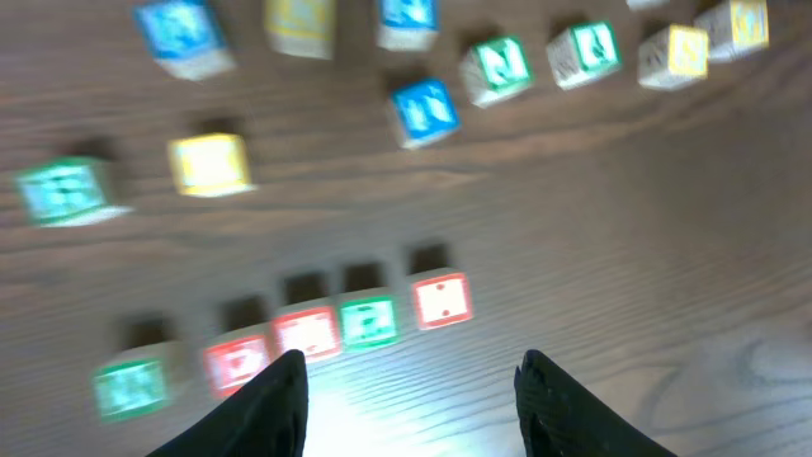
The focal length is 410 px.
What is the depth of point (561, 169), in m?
0.295
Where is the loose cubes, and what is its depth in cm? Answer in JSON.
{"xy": [423, 108], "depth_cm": 24.6}
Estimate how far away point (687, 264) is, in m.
0.315
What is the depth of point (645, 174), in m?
0.307
